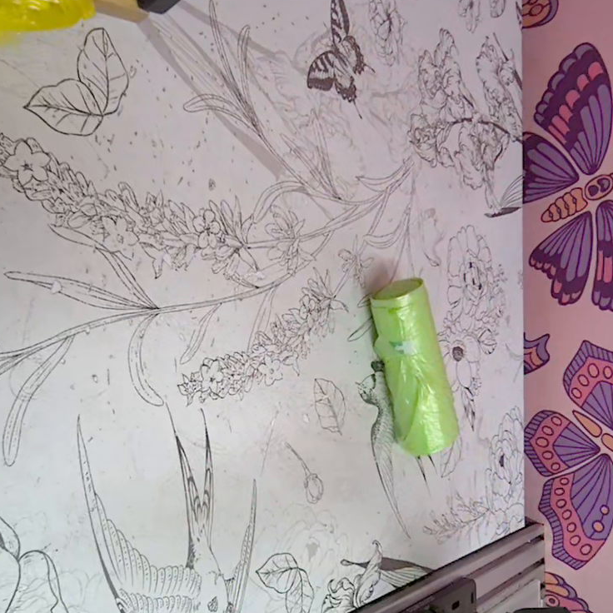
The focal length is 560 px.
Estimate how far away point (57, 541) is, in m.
0.279
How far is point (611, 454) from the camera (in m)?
0.686
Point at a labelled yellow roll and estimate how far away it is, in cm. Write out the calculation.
Pixel: (401, 308)
Edges: (394, 282), (432, 454)
Size in pixels = sqrt((432 - 394)**2 + (454 - 282)**2) = 176 px
Physical size ~ 14.0 cm
Distance = focal length * physical size / size in pixels = 560 * 14.0 / 176 = 44.5 cm
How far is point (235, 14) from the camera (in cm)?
36.2
